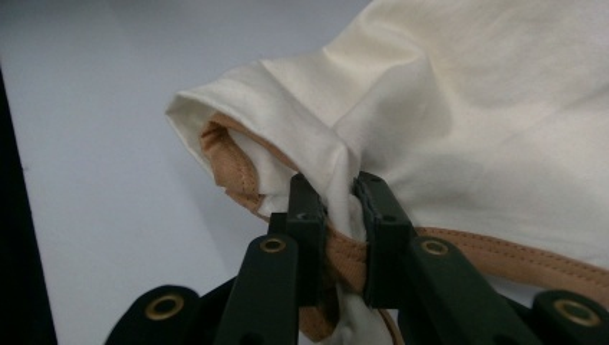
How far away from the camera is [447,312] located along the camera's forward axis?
0.051 meters

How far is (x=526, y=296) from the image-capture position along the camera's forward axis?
0.087m

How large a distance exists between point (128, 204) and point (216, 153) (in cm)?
6.0

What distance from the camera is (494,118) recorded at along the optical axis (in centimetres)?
11.5

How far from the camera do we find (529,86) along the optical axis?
0.115 meters

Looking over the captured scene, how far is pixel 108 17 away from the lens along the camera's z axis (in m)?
0.196

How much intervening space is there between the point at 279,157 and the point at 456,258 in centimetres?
6.0

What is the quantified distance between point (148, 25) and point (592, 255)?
23.1 centimetres

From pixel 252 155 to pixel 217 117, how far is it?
1.8cm

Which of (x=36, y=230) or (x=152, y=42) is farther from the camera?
(x=152, y=42)

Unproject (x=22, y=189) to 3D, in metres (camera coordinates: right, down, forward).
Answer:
(-0.138, 0.008, 0.152)

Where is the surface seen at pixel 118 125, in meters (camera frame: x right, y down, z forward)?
(-0.094, -0.024, 0.158)

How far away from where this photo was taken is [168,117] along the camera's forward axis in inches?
5.31

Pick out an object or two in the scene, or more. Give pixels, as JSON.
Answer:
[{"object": "tan trim band", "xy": [496, 260]}]

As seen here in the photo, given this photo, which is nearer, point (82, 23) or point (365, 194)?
point (365, 194)

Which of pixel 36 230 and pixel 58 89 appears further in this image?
pixel 58 89

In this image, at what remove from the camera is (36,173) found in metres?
0.152

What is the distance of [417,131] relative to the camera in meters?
0.118
